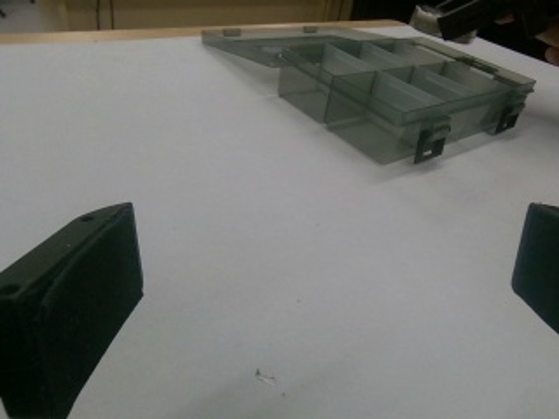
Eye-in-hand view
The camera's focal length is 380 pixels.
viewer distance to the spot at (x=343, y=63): 12.6 in
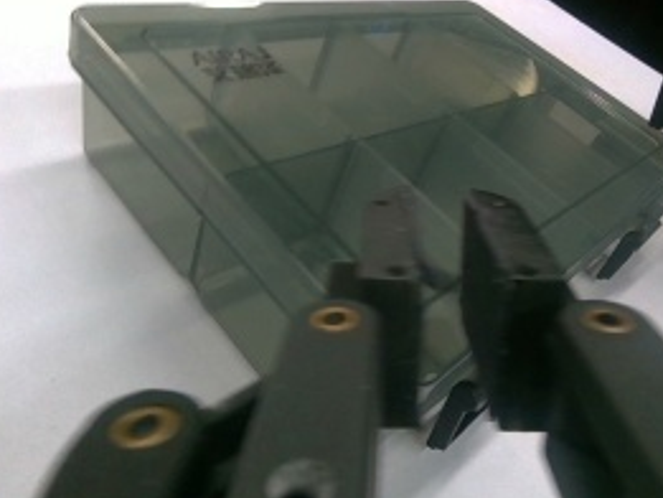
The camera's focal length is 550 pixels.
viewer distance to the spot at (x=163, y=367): 5.4 in
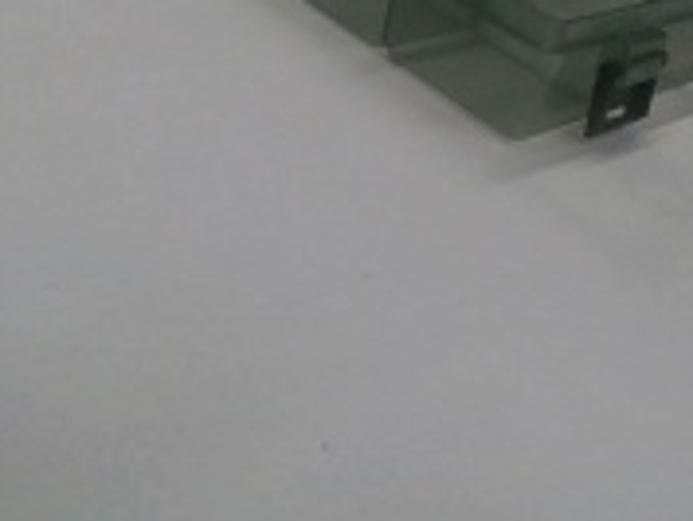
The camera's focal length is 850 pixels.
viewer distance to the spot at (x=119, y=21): 11.2 in
